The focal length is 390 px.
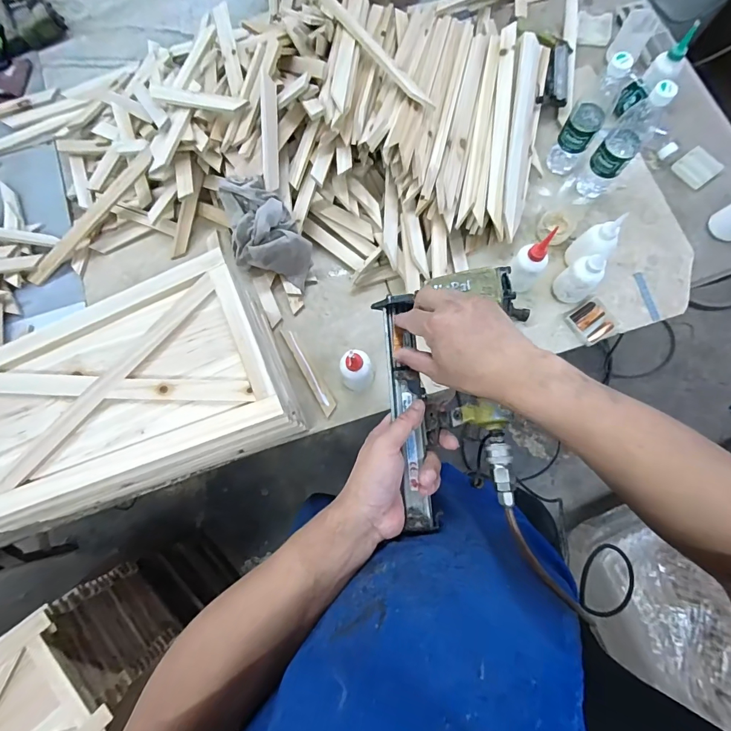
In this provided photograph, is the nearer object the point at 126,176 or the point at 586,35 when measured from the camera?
the point at 126,176

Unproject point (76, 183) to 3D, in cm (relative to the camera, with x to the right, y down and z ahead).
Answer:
(-59.8, -37.7, 81.3)

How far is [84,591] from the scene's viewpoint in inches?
30.92

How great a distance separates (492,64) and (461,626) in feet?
3.056

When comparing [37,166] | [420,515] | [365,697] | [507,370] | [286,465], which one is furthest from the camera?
[286,465]

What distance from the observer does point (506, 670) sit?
0.769 ft

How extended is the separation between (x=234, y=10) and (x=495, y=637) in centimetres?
124.0

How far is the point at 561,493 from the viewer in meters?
1.310

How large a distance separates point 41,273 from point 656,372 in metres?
1.785

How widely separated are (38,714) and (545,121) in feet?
4.765

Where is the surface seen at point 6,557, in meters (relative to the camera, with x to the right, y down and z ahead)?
(-1.018, 0.545, 1.116)

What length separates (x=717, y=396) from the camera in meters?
1.359

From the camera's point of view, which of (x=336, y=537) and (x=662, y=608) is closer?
(x=336, y=537)

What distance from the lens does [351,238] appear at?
80.1cm

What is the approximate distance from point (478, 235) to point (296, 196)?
0.366m

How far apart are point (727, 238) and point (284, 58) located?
93.3 cm

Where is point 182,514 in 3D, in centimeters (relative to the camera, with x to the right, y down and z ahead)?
(-64.4, 52.5, 138.6)

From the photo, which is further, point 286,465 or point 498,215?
point 286,465

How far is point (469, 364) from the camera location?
0.352 m

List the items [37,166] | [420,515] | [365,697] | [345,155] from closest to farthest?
[365,697] → [420,515] → [345,155] → [37,166]

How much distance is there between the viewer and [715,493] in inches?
10.89

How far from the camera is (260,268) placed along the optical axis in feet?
2.554

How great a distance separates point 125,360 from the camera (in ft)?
1.738
